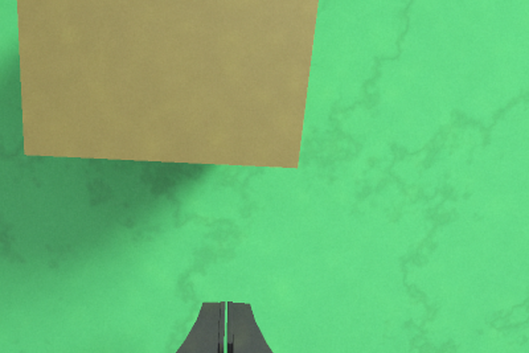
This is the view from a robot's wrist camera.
- How far off is the block from the fingertips in each gripper direction? (in centimetres)
- Left 1.2 centimetres, up 6.4 centimetres, back 2.8 centimetres.
- If the end effector should aim straight at pixel x=364, y=181, what in-plane move is needed? (in centimetres)
- Right 5.0 centimetres, up 3.3 centimetres.
- Let me know the depth of pixel x=364, y=181. (in centimetres)
- 16.9 centimetres.
